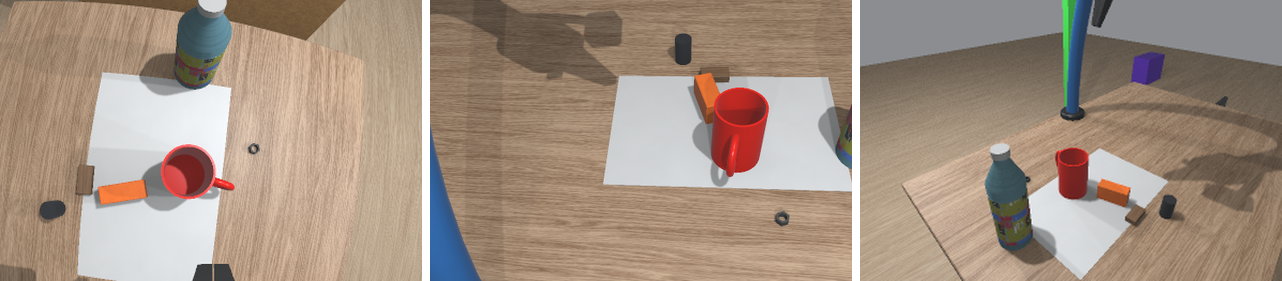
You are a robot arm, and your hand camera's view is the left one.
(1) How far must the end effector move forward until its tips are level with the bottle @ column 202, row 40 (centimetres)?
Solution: Roughly 25.0 cm
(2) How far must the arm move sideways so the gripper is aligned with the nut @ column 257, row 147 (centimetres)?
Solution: 7.7 cm to the right
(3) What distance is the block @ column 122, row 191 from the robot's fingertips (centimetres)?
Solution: Roughly 33.2 cm
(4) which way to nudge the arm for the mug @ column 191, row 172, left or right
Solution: Left
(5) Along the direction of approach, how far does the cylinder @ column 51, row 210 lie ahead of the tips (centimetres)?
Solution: Roughly 27.2 cm
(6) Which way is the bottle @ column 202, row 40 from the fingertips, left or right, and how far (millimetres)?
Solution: 11 mm to the left
